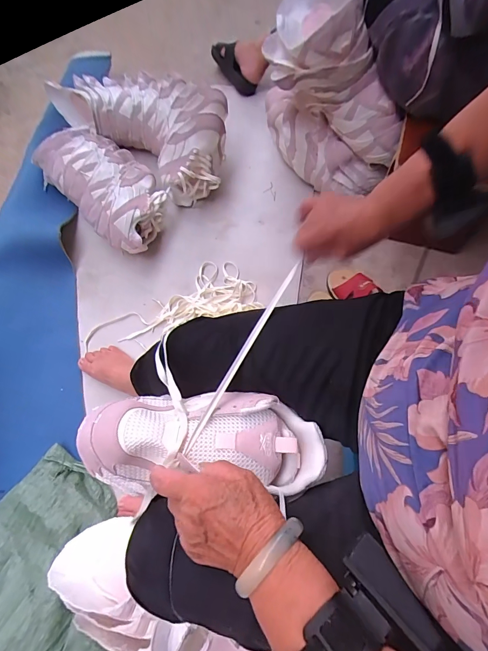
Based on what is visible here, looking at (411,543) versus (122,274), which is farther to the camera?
(122,274)

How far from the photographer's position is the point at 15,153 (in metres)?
1.092

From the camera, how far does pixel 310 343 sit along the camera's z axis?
1.242ft

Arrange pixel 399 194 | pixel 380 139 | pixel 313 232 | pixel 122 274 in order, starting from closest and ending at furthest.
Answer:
pixel 399 194, pixel 313 232, pixel 380 139, pixel 122 274

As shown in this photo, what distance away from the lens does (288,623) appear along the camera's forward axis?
8.74 inches

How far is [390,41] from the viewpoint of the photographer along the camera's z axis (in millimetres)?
650

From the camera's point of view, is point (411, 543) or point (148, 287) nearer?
point (411, 543)

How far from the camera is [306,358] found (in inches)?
14.72

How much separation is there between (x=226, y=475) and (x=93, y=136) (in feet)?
2.912

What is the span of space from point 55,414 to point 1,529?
0.228m

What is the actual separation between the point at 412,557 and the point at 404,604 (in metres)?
0.044

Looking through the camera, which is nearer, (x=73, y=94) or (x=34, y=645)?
(x=34, y=645)

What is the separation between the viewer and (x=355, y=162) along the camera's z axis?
0.799 m

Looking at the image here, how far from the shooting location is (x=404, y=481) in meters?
0.274

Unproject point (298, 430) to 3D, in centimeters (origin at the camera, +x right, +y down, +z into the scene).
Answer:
(6.2, 11.9, 39.3)

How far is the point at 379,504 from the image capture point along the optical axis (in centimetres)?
30.1

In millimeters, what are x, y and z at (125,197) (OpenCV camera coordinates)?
(-263, -284, 771)

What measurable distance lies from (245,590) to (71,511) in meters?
0.523

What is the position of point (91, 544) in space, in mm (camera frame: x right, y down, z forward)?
(-285, 410, 647)

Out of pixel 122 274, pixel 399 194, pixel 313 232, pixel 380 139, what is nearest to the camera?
pixel 399 194

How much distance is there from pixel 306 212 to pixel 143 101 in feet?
2.178

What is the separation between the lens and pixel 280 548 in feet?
0.815

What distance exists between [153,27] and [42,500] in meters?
1.248
